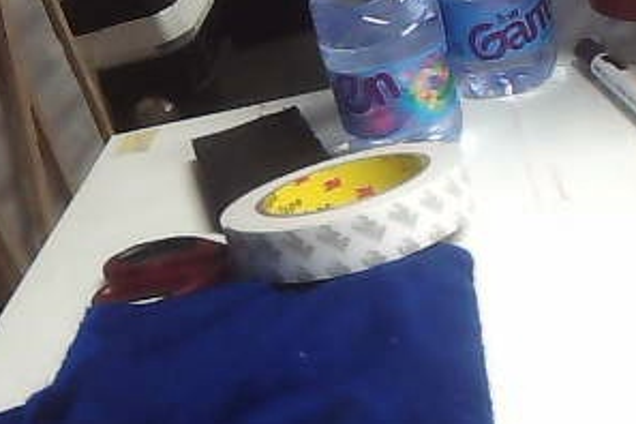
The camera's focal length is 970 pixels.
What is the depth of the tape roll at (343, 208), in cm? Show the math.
True size ≈ 10.8 cm
Edge pixels: (235, 252), (468, 174)
Size in pixels = sqrt((468 - 235)^2 + (252 - 174)^2) = 246 px
Distance = focal length * true size / size in pixels = 970 * 10.8 / 246 = 42.6 cm
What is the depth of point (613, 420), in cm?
31.5
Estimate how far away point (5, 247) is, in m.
1.177
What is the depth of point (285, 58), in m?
1.047
